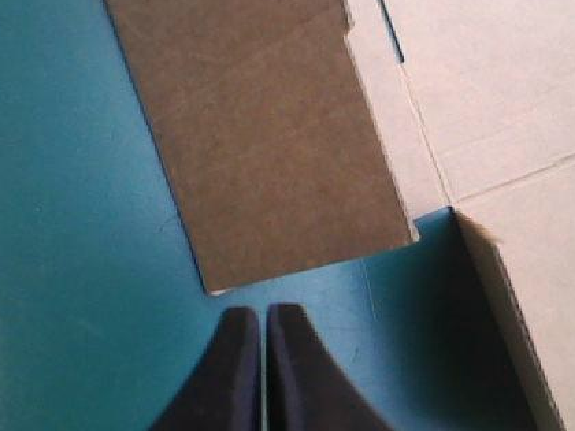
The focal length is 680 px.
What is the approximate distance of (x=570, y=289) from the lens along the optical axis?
0.285 m

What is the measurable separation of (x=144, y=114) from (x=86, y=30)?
0.128 feet

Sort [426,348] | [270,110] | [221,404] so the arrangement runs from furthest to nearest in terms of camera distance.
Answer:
1. [426,348]
2. [270,110]
3. [221,404]

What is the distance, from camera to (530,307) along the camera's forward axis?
28.1 centimetres

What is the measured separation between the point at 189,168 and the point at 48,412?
0.101 metres

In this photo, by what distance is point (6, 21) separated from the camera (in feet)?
0.818

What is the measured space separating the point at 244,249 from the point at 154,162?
0.185ft

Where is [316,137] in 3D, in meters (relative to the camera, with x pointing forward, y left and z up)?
(0.186, -0.008, 0.022)

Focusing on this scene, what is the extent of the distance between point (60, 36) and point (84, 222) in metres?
0.072

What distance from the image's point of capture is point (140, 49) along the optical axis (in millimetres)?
248

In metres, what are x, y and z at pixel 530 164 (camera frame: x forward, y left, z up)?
(0.285, -0.100, 0.021)

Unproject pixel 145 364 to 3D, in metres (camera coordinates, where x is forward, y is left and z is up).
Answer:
(0.253, 0.053, -0.055)

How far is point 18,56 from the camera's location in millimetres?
250

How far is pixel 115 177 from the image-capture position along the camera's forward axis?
0.833ft

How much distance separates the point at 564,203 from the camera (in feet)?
0.939

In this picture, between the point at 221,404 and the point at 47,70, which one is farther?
the point at 47,70

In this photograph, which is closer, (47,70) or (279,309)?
(279,309)

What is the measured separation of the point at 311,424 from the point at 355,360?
0.190m

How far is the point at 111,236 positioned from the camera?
0.253 metres

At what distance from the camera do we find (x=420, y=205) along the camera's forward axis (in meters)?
0.275

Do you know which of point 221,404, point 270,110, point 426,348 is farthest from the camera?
point 426,348

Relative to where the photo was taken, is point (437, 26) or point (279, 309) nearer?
point (279, 309)

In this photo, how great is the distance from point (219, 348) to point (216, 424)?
20 mm
